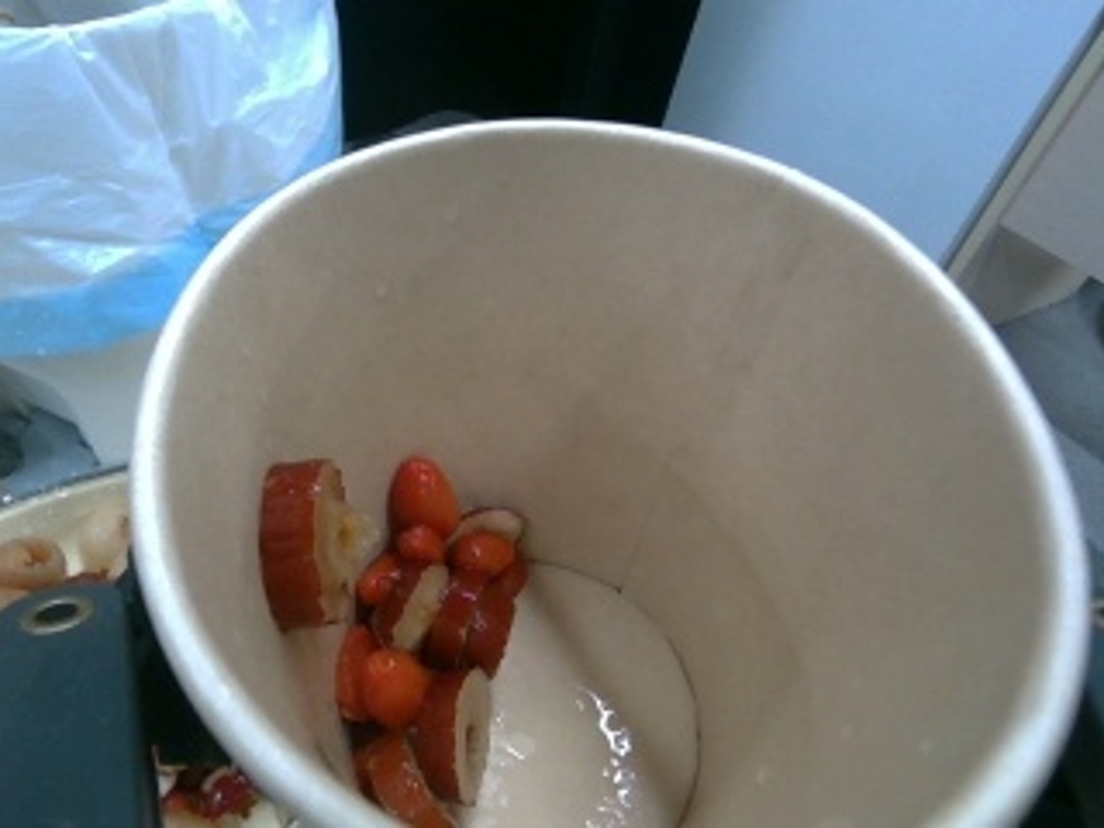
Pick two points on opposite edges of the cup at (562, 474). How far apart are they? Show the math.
True size ≈ 8.1 cm
Opposite edges: (132, 474), (1064, 474)
Size in the image = 1064 - 132 = 932 px
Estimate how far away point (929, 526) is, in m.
0.078
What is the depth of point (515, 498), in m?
0.162
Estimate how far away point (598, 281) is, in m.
0.116
